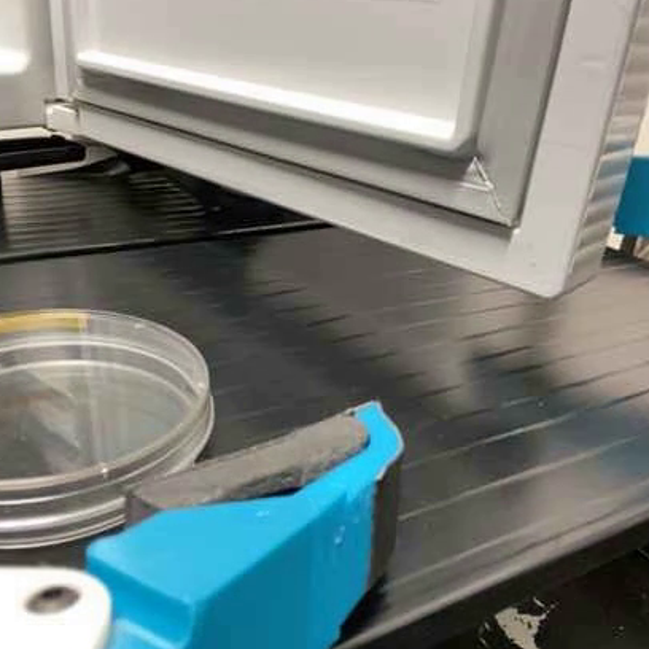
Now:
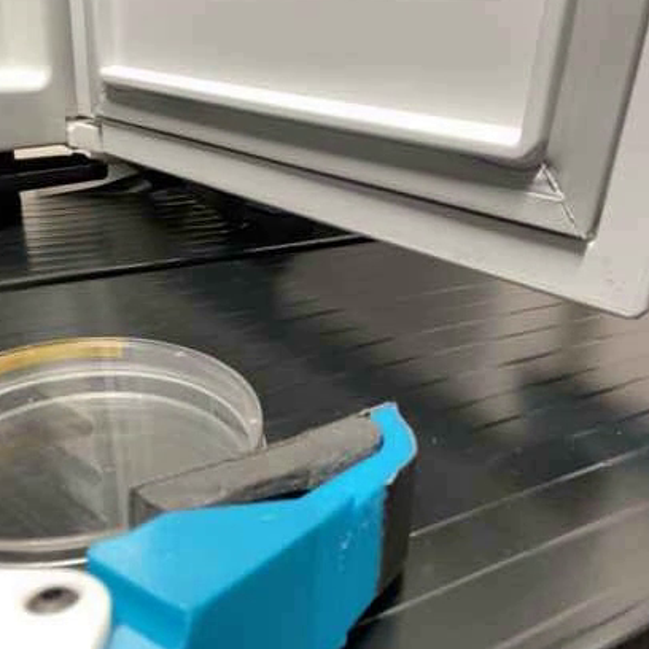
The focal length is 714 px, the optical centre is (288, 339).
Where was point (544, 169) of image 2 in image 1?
[476, 161]
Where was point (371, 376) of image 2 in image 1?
[323, 350]
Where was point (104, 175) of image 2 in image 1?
[82, 157]
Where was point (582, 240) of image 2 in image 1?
[508, 228]
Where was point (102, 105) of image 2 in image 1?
[79, 90]
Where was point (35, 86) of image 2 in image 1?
[15, 70]
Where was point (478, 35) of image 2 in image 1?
[419, 36]
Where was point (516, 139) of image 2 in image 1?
[450, 132]
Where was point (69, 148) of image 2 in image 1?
[47, 130]
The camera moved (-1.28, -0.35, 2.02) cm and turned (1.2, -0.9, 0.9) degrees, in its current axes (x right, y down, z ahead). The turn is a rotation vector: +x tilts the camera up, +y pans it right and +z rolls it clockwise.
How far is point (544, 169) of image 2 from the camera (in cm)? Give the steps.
Match in image 1: (476, 161)
Lens distortion: small
With the camera's turn undone = (476, 161) rotated by (-1.2, 0.9, -0.9) degrees = (484, 173)
Parallax in x = 484 - 544 = -60 px
Pixels from centre = 484 - 288 = 196 px
Depth = (focal length * move right - pixels from centre * move ahead) / parallax = (714 * (-1.28) - 196 * 2.02) / (-60) = (-913.92 - 395.92) / (-60) = -1309.84 / (-60) = 21.8 cm
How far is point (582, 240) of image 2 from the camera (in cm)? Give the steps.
Match in image 1: (508, 228)
Lens distortion: small
With the camera's turn undone = (508, 228) rotated by (-1.2, 0.9, -0.9) degrees = (518, 239)
Parallax in x = 518 - 582 = -64 px
Pixels from centre = 518 - 288 = 230 px
Depth = (focal length * move right - pixels from centre * move ahead) / parallax = (714 * (-1.28) - 230 * 2.02) / (-64) = (-913.92 - 464.6) / (-64) = -1378.52 / (-64) = 21.5 cm
